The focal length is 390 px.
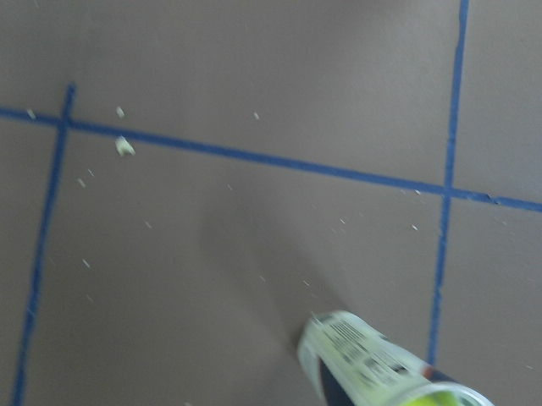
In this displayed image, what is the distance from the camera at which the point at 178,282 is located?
0.39 metres

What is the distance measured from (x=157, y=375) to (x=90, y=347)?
0.232ft

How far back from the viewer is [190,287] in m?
0.39

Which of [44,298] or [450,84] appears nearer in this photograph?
[44,298]

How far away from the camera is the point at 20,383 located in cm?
37.0

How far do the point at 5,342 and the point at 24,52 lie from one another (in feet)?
0.94

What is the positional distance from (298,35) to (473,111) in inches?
8.26

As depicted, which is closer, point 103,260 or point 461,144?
point 103,260

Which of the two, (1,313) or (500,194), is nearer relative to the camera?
(1,313)

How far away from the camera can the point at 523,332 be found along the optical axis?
422 millimetres

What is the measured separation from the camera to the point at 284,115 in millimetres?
412

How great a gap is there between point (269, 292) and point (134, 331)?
0.449 ft

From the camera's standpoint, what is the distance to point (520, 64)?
17.46 inches

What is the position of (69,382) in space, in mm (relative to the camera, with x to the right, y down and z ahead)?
(-192, 169, 374)

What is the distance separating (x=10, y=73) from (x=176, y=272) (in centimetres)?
25.8

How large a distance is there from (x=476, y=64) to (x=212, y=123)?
11.81 inches

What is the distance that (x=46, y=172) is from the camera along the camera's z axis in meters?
0.39

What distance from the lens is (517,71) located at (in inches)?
17.42

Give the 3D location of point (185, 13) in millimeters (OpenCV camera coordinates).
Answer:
(-90, -200, 409)

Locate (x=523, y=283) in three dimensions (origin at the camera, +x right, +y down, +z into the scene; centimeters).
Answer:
(27.4, 8.5, 42.6)

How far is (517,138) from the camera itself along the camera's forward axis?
17.20 inches
